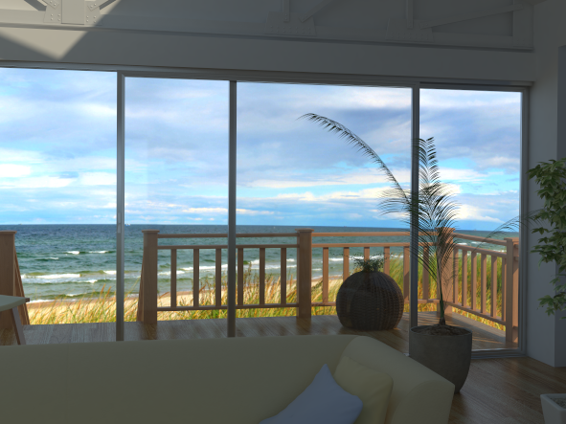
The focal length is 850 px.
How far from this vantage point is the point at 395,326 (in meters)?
5.94

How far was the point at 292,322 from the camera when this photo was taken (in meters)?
5.78

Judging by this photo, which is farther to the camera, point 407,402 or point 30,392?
point 30,392

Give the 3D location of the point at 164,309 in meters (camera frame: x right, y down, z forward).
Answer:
(-0.77, 0.64, 5.60)

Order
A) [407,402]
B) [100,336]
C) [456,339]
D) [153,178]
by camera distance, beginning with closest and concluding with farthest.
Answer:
[407,402] → [456,339] → [153,178] → [100,336]

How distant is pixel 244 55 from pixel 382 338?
2163 mm

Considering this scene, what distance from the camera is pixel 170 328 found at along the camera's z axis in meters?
5.62

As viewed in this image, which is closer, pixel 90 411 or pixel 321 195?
pixel 90 411

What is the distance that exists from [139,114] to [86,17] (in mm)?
685

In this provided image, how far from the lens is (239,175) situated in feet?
18.6

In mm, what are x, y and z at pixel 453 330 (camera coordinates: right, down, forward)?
(1022, 711, 5064)

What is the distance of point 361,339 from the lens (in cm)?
338

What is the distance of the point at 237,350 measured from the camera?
10.8 feet

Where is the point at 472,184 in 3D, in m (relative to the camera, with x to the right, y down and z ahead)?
(1.37, -0.20, 6.07)

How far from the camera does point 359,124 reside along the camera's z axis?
229 inches

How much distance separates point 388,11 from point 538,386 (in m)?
2.70

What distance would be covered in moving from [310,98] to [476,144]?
1281 mm

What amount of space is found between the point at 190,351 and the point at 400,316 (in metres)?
2.94

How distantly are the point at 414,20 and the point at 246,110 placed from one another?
1.34 meters

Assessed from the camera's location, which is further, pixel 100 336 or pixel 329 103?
pixel 100 336

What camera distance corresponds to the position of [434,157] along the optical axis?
541 cm

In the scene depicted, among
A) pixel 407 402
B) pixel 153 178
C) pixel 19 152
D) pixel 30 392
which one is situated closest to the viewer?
pixel 407 402

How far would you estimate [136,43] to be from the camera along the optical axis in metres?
5.43
